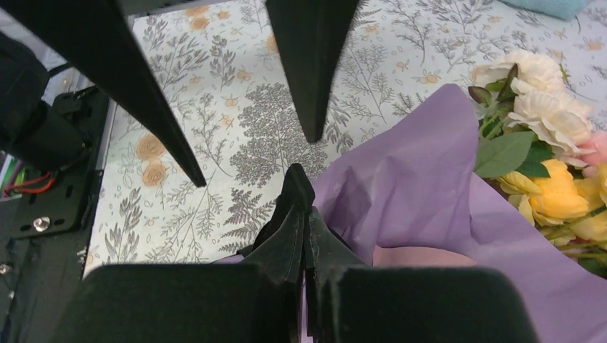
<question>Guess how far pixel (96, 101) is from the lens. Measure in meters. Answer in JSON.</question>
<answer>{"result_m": 0.391}</answer>
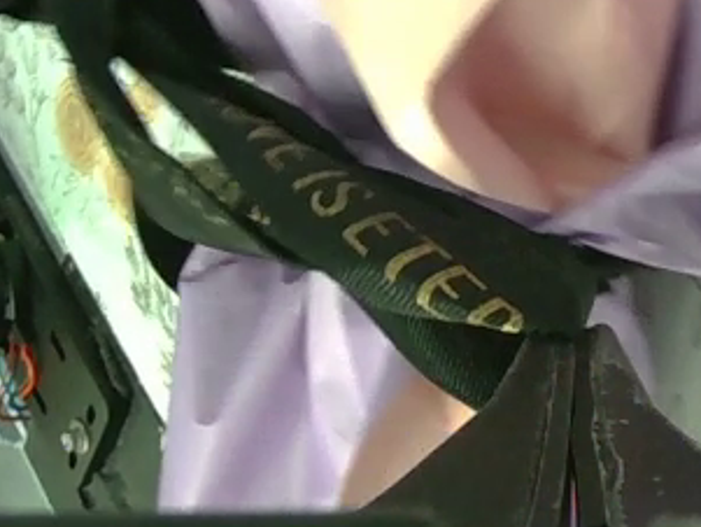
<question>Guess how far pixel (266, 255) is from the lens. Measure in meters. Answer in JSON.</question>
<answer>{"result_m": 0.178}</answer>
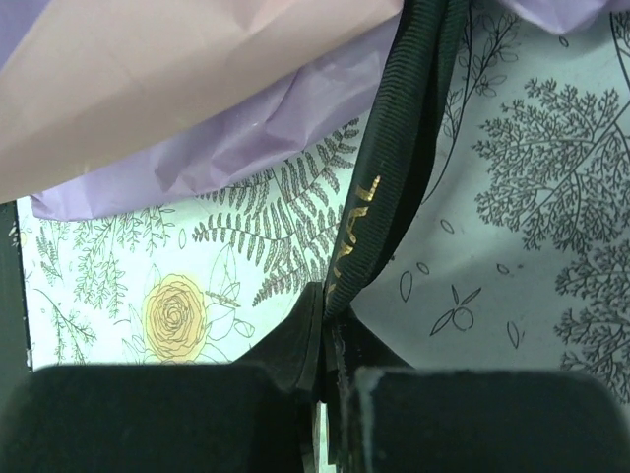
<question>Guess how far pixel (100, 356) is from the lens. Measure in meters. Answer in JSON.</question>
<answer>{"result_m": 0.213}</answer>
